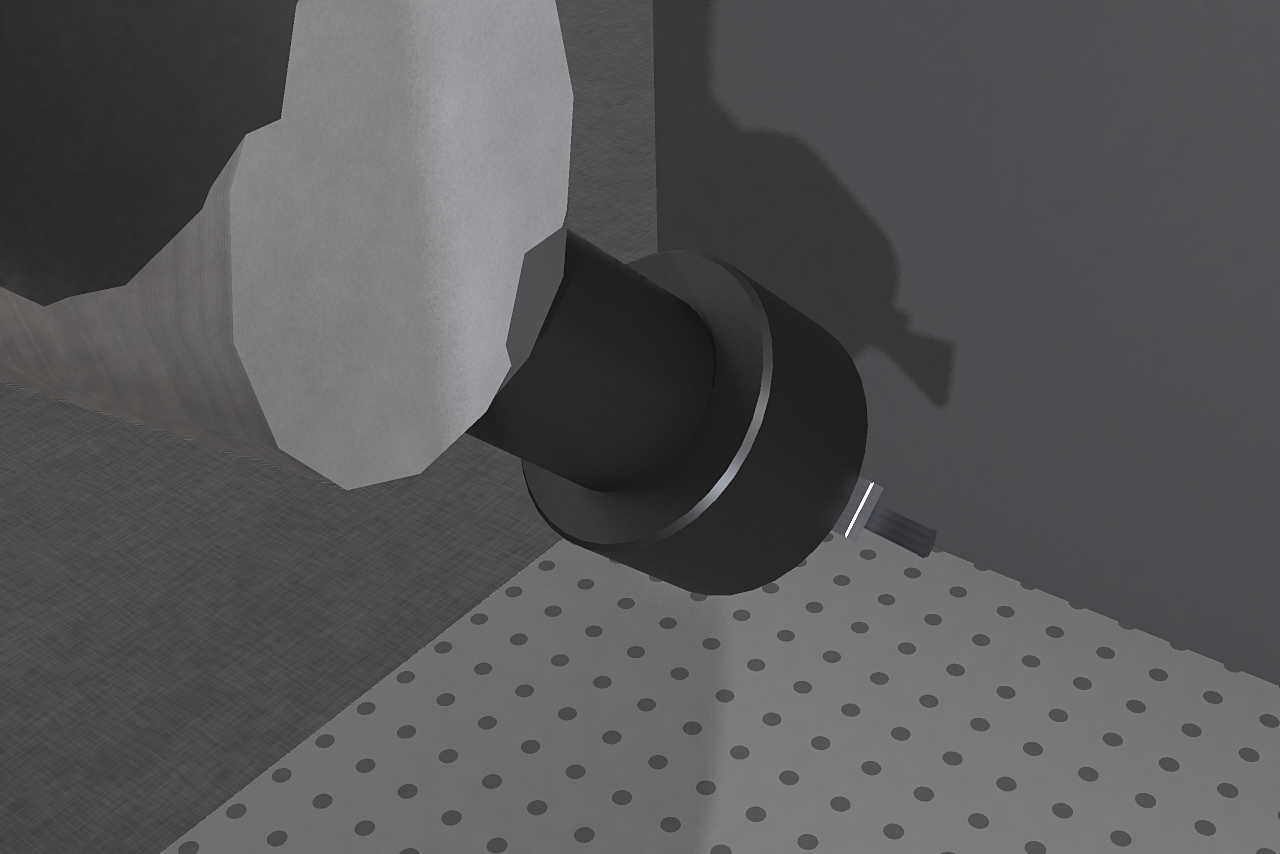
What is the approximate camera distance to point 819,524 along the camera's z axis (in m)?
0.419

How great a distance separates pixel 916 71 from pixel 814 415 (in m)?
0.222

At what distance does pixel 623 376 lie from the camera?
37.5 centimetres

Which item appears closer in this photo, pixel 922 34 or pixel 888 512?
pixel 888 512

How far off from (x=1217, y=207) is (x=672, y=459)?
24.4 centimetres

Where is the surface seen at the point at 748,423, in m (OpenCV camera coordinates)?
(0.027, -0.001, 0.391)

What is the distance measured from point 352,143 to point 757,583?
20.3 cm

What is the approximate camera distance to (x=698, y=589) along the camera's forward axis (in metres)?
0.436

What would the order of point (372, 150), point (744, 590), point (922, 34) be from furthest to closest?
point (922, 34)
point (744, 590)
point (372, 150)

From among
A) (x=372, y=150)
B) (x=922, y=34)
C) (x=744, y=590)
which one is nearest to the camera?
(x=372, y=150)

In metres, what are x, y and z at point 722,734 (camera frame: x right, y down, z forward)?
(0.031, 0.115, 0.592)

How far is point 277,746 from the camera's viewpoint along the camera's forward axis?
1591mm

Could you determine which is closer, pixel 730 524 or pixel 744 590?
pixel 730 524

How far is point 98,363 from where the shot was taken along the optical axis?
27.6 centimetres

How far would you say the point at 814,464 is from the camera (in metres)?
0.409

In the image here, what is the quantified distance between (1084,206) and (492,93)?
0.321 m

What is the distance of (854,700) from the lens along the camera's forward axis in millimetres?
605

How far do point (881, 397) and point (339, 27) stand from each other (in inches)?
17.15

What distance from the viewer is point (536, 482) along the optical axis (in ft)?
1.414

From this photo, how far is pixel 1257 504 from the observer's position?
1.889 feet

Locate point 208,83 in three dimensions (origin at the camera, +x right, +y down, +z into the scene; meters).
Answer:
(-0.061, -0.048, 0.223)

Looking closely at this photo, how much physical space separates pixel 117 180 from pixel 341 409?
0.070m
